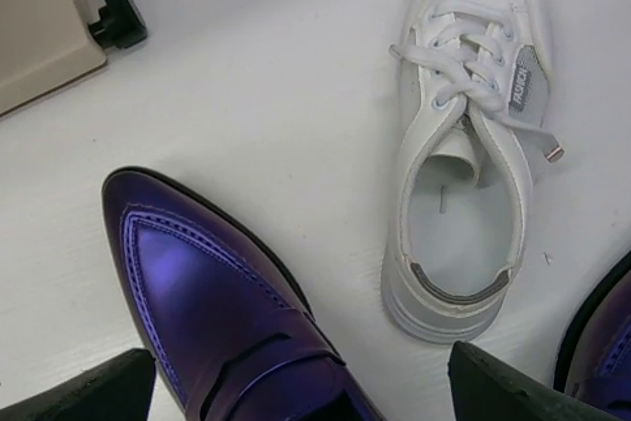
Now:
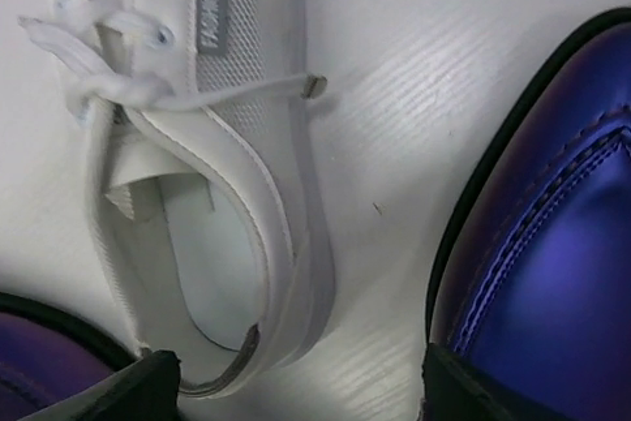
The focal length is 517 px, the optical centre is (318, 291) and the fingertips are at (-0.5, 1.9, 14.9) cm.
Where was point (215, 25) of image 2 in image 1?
[522, 92]
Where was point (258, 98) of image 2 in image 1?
[533, 142]
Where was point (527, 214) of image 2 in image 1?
out of view
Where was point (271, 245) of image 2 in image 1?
[525, 225]
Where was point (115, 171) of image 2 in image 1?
[440, 145]
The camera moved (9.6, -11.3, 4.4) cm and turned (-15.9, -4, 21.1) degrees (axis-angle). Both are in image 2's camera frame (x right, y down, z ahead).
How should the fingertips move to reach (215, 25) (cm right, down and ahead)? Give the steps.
Match in image 1: (522, 92)
Lens distortion: small
Corrected for the turn = (522, 92) rotated by (15.9, 4, -21.1) degrees = (473, -192)
Disparity in x = 473 - 215 = 258 px
Pixels from centre = 473 - 318 = 155 px
Depth = (focal length * move right - pixels from centre * move ahead) / disparity = (517 * 9.6 - 155 * 4.4) / 258 = (4963.2 - 682) / 258 = 4281.2 / 258 = 16.6 cm
Right of the camera = (x - centre x) * depth / focal length = (215 - 318) * 16.6 / 517 = -3.3 cm
Down from the camera = (y - centre y) * depth / focal length = (25 - 291) * 16.6 / 517 = -8.5 cm
From the fingertips = (right, down, depth) - fingertips = (-3.3, -8.5, 16.6) - (-0.5, 1.9, 14.9) = (-2.8, -10.4, 1.7) cm
Between the fingers? no
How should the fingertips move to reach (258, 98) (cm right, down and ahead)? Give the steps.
Match in image 1: (533, 142)
Lens distortion: small
Corrected for the turn = (533, 142) rotated by (15.9, 4, -21.1) degrees = (503, -130)
Disparity in x = 503 - 258 = 245 px
Pixels from centre = 503 - 318 = 185 px
Depth = (focal length * move right - pixels from centre * move ahead) / disparity = (517 * 9.6 - 185 * 4.4) / 245 = (4963.2 - 814) / 245 = 4149.2 / 245 = 16.9 cm
Right of the camera = (x - centre x) * depth / focal length = (258 - 318) * 16.9 / 517 = -2.0 cm
Down from the camera = (y - centre y) * depth / focal length = (98 - 291) * 16.9 / 517 = -6.3 cm
From the fingertips = (right, down, depth) - fingertips = (-2.0, -6.3, 16.9) - (-0.5, 1.9, 14.9) = (-1.5, -8.2, 2.0) cm
Between the fingers? no
